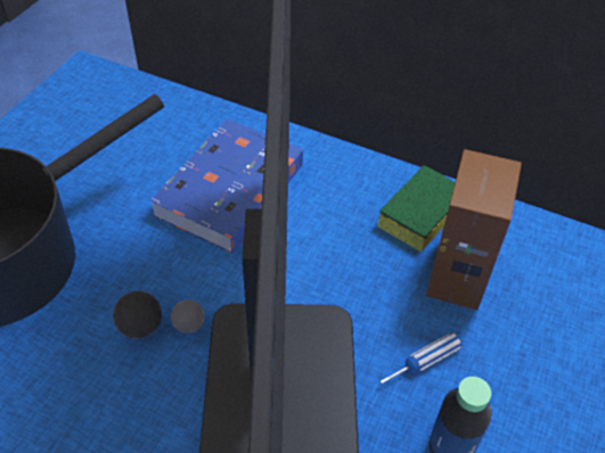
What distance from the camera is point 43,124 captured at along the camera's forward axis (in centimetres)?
110.3

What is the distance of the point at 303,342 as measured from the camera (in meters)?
0.856

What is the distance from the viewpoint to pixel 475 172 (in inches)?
31.92

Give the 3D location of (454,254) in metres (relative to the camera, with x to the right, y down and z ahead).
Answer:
(0.175, 0.032, 0.836)

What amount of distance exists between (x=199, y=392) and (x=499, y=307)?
38.1 centimetres

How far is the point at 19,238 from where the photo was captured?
3.131ft

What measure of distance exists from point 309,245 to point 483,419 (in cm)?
34.9

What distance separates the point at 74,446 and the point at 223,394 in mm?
168

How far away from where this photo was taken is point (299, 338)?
858mm

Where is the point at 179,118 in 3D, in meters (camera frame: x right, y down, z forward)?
(-0.191, -0.168, 1.117)

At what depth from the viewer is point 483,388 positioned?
69.0 cm

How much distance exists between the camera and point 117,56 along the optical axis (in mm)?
2428

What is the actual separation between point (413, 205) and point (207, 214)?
27.3cm

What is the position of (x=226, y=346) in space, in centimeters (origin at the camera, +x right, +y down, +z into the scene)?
(-9.0, 14.1, 84.9)

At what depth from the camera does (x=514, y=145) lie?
1147 mm

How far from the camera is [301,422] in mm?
791
